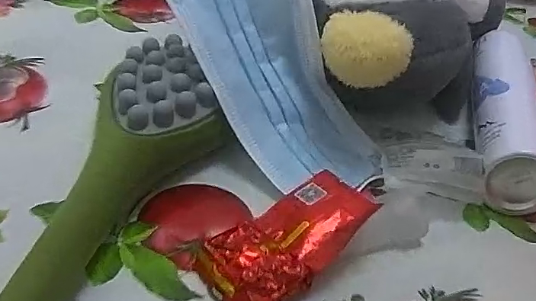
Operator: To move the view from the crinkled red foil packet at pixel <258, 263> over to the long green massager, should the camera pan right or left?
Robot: Left
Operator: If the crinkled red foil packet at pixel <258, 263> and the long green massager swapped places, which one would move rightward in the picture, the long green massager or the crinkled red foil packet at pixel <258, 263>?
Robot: The long green massager
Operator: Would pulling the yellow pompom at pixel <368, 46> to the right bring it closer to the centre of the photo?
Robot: No
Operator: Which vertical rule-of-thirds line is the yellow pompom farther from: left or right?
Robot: Left
